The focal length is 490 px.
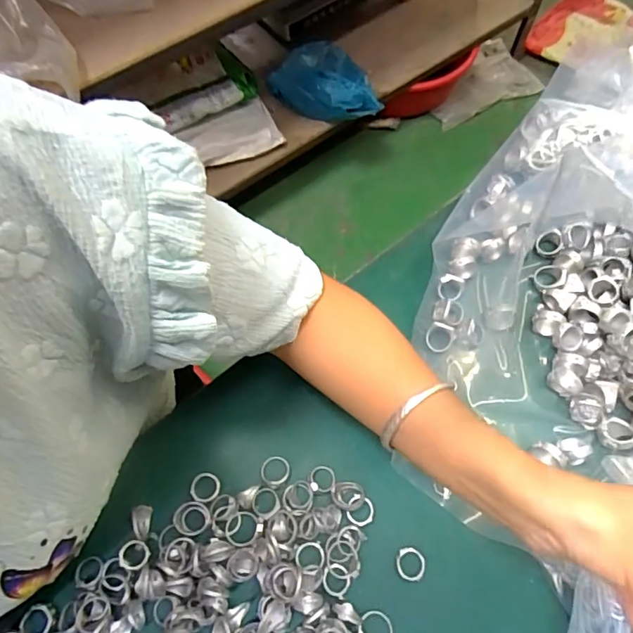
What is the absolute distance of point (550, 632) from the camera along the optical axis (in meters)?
0.347

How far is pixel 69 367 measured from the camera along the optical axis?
23.9cm

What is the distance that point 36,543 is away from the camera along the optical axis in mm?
241

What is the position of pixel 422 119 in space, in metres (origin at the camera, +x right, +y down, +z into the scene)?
(0.314, -0.585, 1.439)

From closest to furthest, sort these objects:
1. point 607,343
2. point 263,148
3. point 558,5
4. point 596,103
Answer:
point 607,343 < point 596,103 < point 263,148 < point 558,5

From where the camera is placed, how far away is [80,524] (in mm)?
265

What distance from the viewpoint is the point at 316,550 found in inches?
14.52

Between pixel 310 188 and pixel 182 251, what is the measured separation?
1226 millimetres

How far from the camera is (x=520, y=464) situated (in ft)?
0.885

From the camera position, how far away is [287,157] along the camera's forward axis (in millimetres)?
1183

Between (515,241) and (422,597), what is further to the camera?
(515,241)

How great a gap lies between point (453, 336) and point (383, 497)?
150 mm

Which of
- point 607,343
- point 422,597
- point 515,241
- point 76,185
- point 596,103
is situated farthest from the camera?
point 596,103

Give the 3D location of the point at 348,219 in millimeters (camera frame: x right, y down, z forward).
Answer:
(93, -282, 1407)

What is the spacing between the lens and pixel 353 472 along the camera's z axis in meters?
0.396

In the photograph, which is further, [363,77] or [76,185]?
[363,77]

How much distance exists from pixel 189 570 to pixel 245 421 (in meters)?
0.118

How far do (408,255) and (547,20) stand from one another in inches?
60.39

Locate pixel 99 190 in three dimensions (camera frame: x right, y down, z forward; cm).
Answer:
(-8.7, -5.0, 19.4)

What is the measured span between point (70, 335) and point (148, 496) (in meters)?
0.207

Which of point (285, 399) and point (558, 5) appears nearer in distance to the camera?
point (285, 399)

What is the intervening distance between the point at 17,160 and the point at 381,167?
1.326m

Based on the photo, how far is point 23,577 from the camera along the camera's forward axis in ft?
0.800
